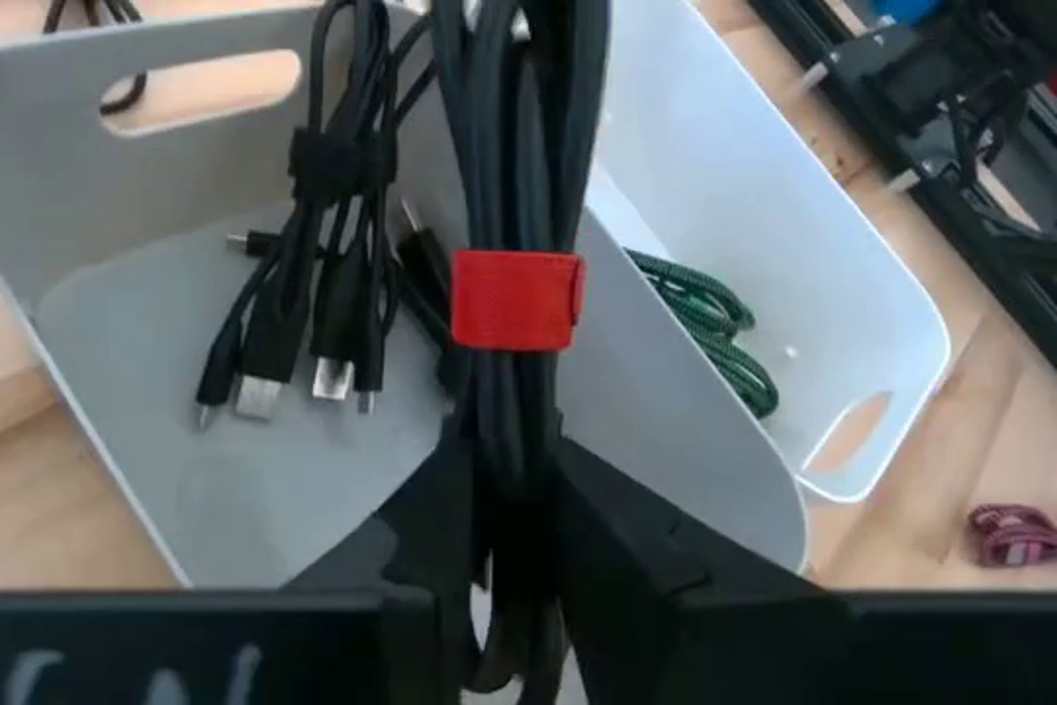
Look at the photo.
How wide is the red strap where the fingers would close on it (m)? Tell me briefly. Roughly 0.018m.
